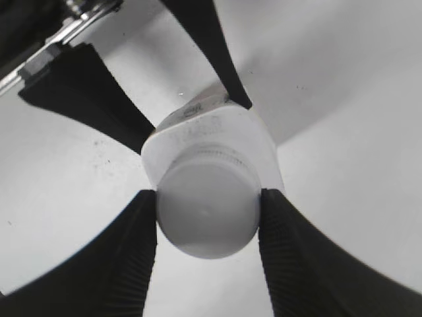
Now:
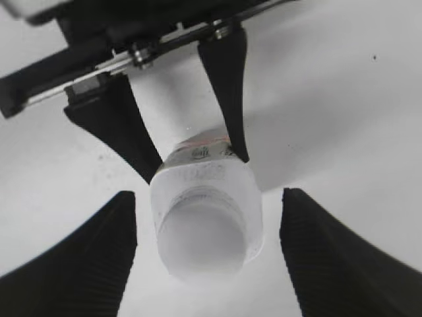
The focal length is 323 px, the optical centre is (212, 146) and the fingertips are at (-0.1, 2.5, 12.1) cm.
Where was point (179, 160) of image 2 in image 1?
[168, 122]
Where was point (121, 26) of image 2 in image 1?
out of view
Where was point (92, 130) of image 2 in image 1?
[58, 110]
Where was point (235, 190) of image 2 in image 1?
[238, 141]
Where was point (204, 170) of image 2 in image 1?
[196, 125]
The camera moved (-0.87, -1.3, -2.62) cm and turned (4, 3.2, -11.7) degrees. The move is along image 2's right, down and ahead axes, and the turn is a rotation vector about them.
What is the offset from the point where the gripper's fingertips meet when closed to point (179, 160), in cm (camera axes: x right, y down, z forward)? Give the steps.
Match in image 1: (168, 122)
Lens distortion: small
Without the rotation = (168, 122) rotated by (-4, -3.2, 11.7) degrees = (153, 134)
Shift in x = 153 - 179 = -26 px
Pixels from centre = 153 - 212 = -59 px
Depth = (focal length * move right - pixels from centre * move ahead) / shift = (323 * (-0.87) - (-59) * (-2.62)) / (-26) = (-281.01 - 154.58) / (-26) = -435.59 / (-26) = 16.8 cm
Right of the camera = (x - centre x) * depth / focal length = (179 - 212) * 16.8 / 323 = -1.7 cm
Down from the camera = (y - centre y) * depth / focal length = (160 - 146) * 16.8 / 323 = 0.7 cm
Offset = (right, down, depth) - fingertips = (-1.7, 0.7, 16.8) - (-0.1, 2.5, 12.1) = (-1.6, -1.8, 4.7) cm
Between the fingers? no
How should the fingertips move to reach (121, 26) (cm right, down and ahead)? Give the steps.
Match in image 1: out of view, so can't triangulate
Estimated depth: about 12.8 cm
Right of the camera = (x - centre x) * depth / focal length = (121 - 212) * 12.8 / 323 = -3.6 cm
Down from the camera = (y - centre y) * depth / focal length = (26 - 146) * 12.8 / 323 = -4.8 cm
Offset = (right, down, depth) - fingertips = (-3.6, -4.8, 12.8) - (-0.1, 2.5, 12.1) = (-3.5, -7.3, 0.7) cm
Between the fingers? no
